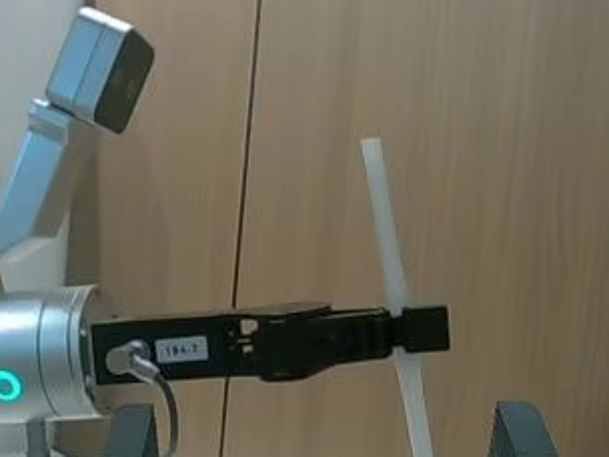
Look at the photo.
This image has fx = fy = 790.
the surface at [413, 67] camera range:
609mm.
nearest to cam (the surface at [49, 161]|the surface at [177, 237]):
The surface at [49, 161].
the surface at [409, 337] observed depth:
314mm.
